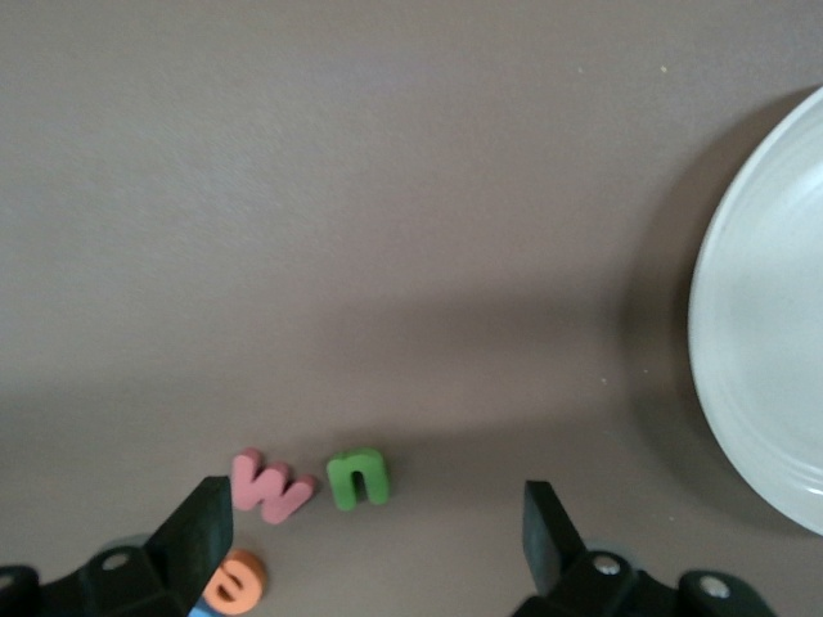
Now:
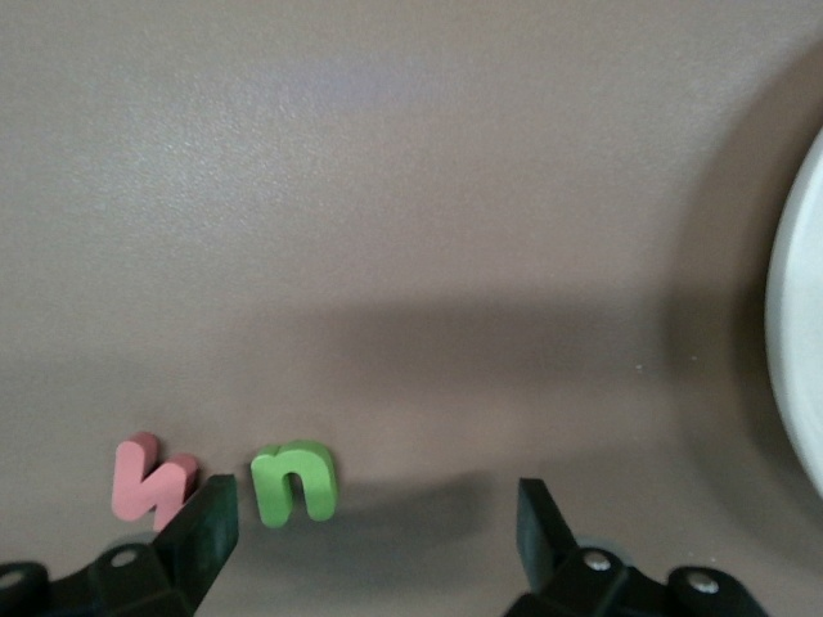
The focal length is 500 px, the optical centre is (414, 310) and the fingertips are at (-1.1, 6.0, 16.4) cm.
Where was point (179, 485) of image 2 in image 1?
[278, 486]
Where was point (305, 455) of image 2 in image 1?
[364, 458]
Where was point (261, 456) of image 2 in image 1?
[333, 461]
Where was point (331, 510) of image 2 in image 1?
[385, 496]
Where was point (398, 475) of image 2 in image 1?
[431, 466]
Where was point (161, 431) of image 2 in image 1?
[262, 445]
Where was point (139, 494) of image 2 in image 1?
[251, 491]
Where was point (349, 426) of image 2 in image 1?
[393, 423]
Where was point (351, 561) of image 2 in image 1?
[402, 532]
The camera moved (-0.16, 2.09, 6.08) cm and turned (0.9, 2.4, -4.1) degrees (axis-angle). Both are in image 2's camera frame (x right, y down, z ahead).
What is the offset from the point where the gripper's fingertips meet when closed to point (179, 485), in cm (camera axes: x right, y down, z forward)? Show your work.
In image 1: (278, 486)
Lens distortion: small
With the camera's turn undone = (278, 486) rotated by (-0.9, -2.4, 4.1) degrees = (242, 486)
Parallax in x = 242 - 179 = 63 px
Pixels from centre = 242 - 414 = -172 px
Depth = (focal length · move right - pixels from centre · move ahead) / parallax = (500 · (-0.16) - (-172) · 6.08) / 63 = (-80 - (-1045.76)) / 63 = 965.76 / 63 = 15.3 cm
Right of the camera = (x - centre x) · depth / focal length = (179 - 414) · 15.3 / 500 = -7.2 cm
Down from the camera = (y - centre y) · depth / focal length = (485 - 310) · 15.3 / 500 = 5.4 cm
Offset = (right, down, depth) - fingertips = (-7.2, 5.4, 15.3) - (-1.1, 6.0, 16.4) = (-6.1, -0.6, -1.1) cm
Would closing now pinch that exact spot? no
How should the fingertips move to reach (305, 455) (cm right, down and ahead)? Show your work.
In image 1: (364, 458)
Lens distortion: small
With the camera's turn undone = (364, 458) rotated by (-0.9, -2.4, 4.1) degrees = (332, 463)
Parallax in x = 332 - 305 = 27 px
Pixels from centre = 332 - 414 = -82 px
Depth = (focal length · move right - pixels from centre · move ahead) / parallax = (500 · (-0.16) - (-82) · 6.08) / 27 = (-80 - (-498.56)) / 27 = 418.56 / 27 = 15.5 cm
Right of the camera = (x - centre x) · depth / focal length = (305 - 414) · 15.5 / 500 = -3.4 cm
Down from the camera = (y - centre y) · depth / focal length = (455 - 310) · 15.5 / 500 = 4.5 cm
Offset = (right, down, depth) - fingertips = (-3.4, 4.5, 15.5) - (-1.1, 6.0, 16.4) = (-2.3, -1.5, -0.9) cm
Would closing now pinch that exact spot? maybe
